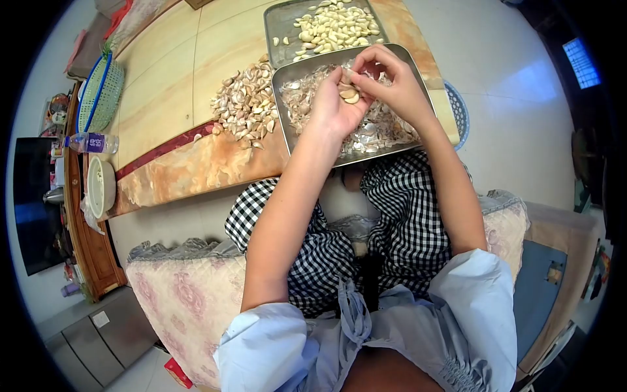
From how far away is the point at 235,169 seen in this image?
1.205 ft

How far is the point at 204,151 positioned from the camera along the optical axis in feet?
1.231

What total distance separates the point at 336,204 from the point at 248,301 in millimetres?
641

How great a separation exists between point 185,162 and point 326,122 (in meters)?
0.346

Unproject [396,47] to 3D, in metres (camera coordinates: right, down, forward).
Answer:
(0.152, -0.264, 0.268)

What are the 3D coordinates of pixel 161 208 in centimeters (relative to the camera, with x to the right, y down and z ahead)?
(-86.3, 8.3, 90.7)

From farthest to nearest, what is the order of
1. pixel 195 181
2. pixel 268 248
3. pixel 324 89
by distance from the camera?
pixel 195 181, pixel 268 248, pixel 324 89

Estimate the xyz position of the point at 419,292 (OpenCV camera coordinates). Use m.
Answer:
(0.216, 0.200, 0.332)

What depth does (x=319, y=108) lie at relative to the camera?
216 millimetres

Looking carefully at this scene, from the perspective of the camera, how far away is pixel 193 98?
0.367 meters

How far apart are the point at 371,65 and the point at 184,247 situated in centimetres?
83.5

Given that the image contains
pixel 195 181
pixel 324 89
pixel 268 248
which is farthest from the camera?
pixel 195 181

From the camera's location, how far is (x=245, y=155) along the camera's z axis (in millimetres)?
361

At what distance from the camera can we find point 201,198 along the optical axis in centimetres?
91.1

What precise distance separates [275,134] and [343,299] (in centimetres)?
30.4

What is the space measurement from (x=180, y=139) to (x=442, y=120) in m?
0.561

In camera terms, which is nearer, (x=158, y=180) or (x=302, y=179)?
(x=302, y=179)

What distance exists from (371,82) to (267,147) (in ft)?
0.724

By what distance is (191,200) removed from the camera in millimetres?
920

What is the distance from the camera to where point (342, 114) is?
223 millimetres

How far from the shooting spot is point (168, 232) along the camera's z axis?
943 mm

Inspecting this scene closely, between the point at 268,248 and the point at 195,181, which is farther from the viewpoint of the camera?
the point at 195,181
